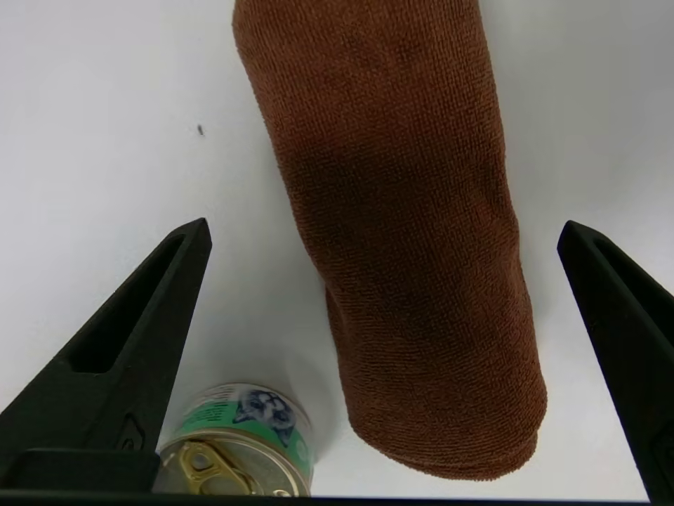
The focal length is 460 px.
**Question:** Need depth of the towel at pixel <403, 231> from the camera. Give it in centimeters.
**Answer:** Depth: 12.3 centimeters.

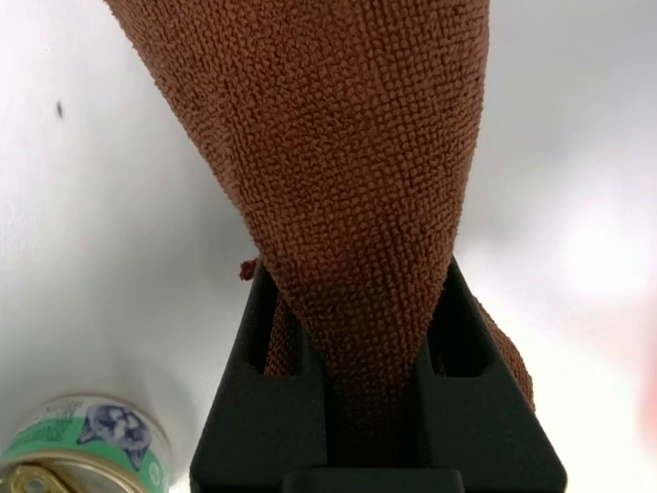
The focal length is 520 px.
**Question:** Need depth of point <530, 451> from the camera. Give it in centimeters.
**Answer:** Depth: 6.6 centimeters.

